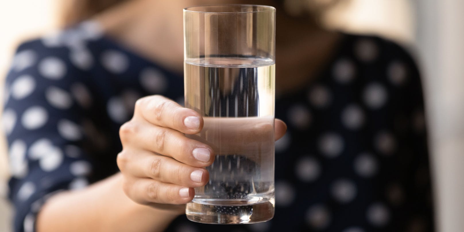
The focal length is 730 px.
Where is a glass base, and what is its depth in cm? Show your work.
Location: (230, 213)
Edge pixels: (185, 213), (273, 212)
Apparent size = sqrt((273 - 185)^2 + (213 - 212)^2) = 88 px
Physical size ≈ 6.3 cm
Depth = focal length * physical size / apparent size = 730 * 6.3 / 88 = 52.3 cm
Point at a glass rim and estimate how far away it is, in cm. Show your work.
Location: (228, 5)
Edge pixels: (183, 9), (275, 8)
Apparent size = sqrt((275 - 183)^2 + (9 - 8)^2) = 92 px
Physical size ≈ 6.5 cm
Depth = focal length * physical size / apparent size = 730 * 6.5 / 92 = 51.6 cm
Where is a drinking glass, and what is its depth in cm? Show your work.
Location: (233, 108)
Edge pixels: (228, 4), (237, 222)
Apparent size = sqrt((237 - 228)^2 + (222 - 4)^2) = 218 px
Physical size ≈ 15.2 cm
Depth = focal length * physical size / apparent size = 730 * 15.2 / 218 = 50.9 cm
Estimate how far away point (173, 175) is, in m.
0.52
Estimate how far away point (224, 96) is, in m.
0.51
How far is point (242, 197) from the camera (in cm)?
51.7
